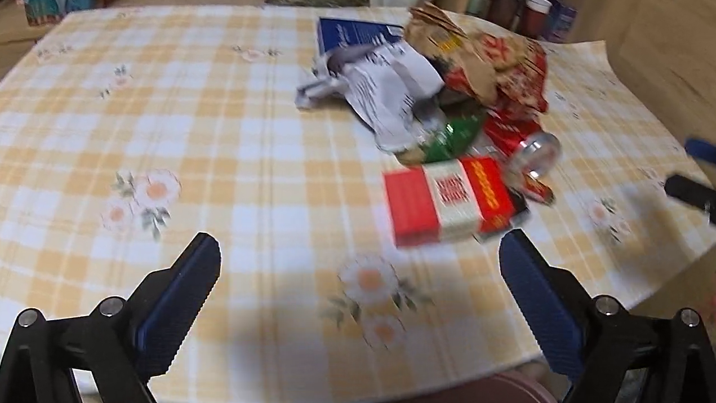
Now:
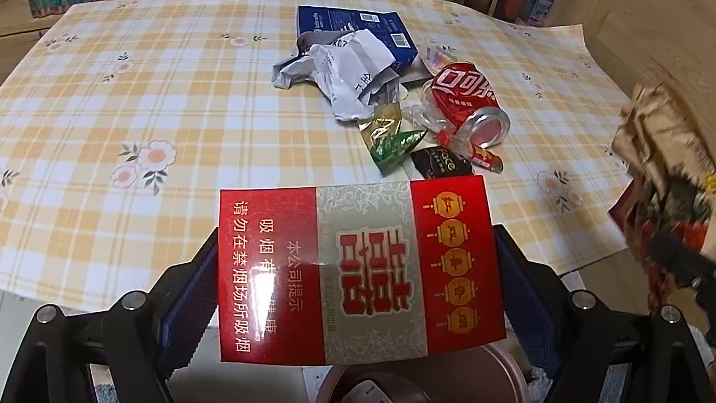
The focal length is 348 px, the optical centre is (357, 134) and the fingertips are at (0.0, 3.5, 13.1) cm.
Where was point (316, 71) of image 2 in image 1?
[350, 93]
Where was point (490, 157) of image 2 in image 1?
[542, 188]
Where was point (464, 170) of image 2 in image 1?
[519, 206]
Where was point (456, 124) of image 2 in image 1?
[506, 152]
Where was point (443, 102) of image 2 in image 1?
[490, 127]
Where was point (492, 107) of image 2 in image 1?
[541, 133]
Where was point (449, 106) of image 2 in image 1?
[496, 131]
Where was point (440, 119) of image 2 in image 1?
[488, 147]
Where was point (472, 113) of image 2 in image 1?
[523, 139]
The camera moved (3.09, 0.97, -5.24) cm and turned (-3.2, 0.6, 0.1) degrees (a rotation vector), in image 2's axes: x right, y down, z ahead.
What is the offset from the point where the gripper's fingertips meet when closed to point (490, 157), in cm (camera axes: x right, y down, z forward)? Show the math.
Match in image 1: (542, 188)
Lens distortion: too large to triangulate
Depth by eye ≈ 35.3 cm
Right of the camera ≈ 14.4 cm
Down from the camera ≈ 2.5 cm
From the fingertips = (right, down, depth) − fingertips = (14.4, 2.5, 35.3) − (0.0, 3.5, 13.1) = (14.4, -1.0, 22.2) cm
Between the fingers? no
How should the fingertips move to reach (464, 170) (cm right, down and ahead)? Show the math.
Match in image 1: (519, 206)
Lens distortion: too large to triangulate
Depth by eye ≈ 32.7 cm
Right of the camera ≈ 10.5 cm
Down from the camera ≈ 3.5 cm
From the fingertips = (right, down, depth) − fingertips = (10.5, 3.5, 32.7) − (0.0, 3.5, 13.1) = (10.5, 0.0, 19.6) cm
Between the fingers? no
